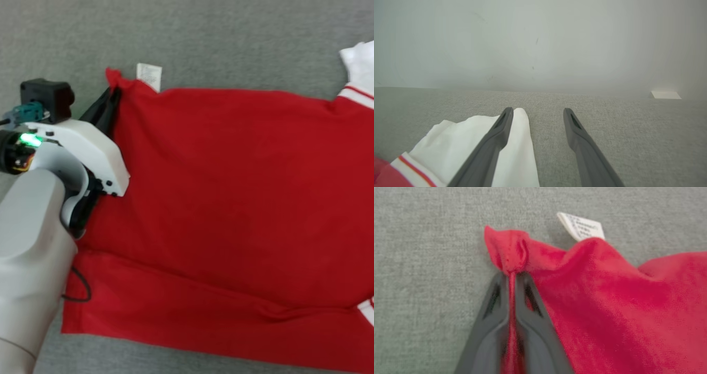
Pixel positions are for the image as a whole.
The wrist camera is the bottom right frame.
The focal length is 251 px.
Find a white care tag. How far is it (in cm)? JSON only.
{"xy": [581, 226], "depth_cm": 11.6}
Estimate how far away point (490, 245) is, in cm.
10.7
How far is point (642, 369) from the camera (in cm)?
8.3
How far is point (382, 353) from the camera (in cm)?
8.4
